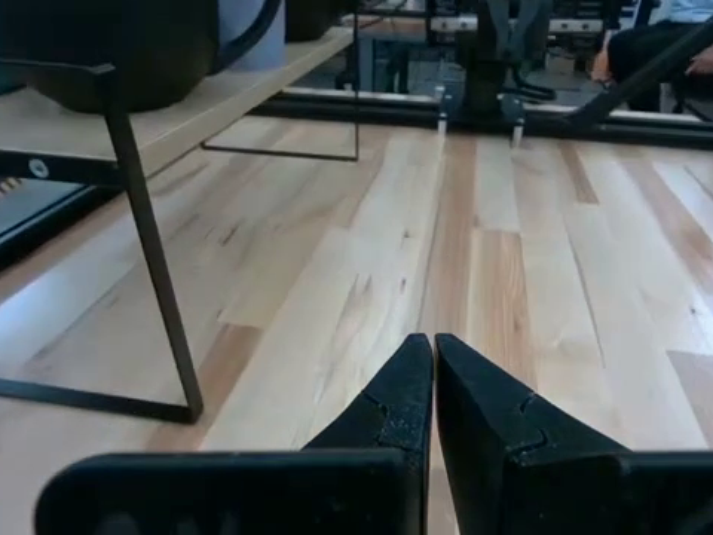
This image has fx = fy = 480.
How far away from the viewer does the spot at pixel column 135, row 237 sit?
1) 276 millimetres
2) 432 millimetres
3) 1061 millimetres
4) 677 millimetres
2)
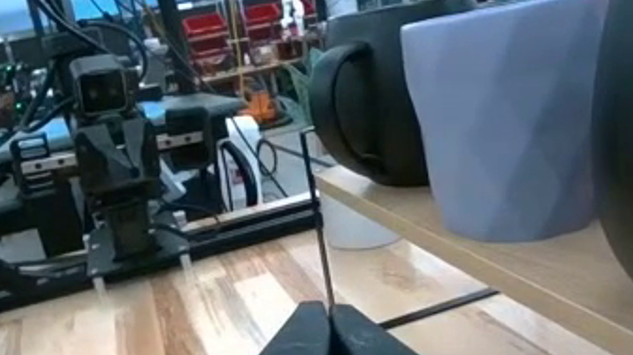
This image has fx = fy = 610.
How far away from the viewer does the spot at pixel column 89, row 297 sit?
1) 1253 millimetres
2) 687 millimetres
2)
